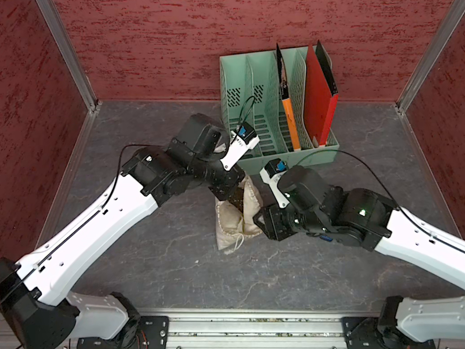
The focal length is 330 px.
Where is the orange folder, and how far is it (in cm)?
(281, 65), 90.2 cm
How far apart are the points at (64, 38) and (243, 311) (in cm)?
95.3
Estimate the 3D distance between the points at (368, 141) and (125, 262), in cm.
86.0
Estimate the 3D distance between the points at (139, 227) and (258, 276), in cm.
35.8
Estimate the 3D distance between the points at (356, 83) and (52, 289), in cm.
111.3
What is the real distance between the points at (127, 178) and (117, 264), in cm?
50.1
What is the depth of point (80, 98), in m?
1.21
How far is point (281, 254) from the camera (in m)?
0.88
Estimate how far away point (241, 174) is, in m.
0.61
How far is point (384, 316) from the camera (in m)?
0.68
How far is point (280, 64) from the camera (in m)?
0.90
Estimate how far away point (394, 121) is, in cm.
119.1
